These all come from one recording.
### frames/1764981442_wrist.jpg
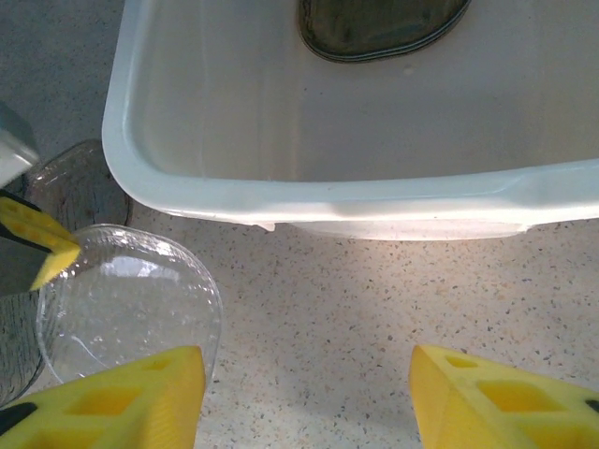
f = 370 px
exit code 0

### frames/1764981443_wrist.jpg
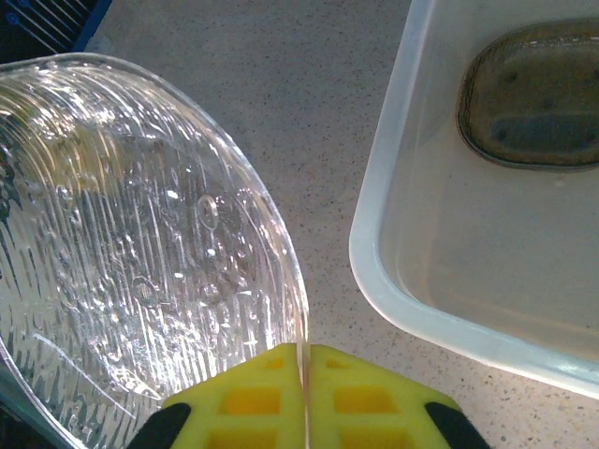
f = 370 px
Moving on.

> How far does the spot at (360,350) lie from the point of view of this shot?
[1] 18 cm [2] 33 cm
2
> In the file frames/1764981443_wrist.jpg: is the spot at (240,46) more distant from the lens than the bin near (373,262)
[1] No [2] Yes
2
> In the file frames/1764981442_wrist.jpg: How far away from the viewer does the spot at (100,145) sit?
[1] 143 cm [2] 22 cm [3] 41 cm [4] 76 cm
3
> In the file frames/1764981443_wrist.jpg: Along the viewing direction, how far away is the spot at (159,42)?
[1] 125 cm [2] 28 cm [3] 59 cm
3
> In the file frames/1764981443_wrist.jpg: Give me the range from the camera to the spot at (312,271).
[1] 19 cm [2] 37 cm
2
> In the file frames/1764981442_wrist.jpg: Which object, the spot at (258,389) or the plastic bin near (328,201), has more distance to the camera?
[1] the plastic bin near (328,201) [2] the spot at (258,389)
2
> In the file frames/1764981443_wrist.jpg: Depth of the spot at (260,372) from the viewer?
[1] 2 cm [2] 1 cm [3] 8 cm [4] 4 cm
3
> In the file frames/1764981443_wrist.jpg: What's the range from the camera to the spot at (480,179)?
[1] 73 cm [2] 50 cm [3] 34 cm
3
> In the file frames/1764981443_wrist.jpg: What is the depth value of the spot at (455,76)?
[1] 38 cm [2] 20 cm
1
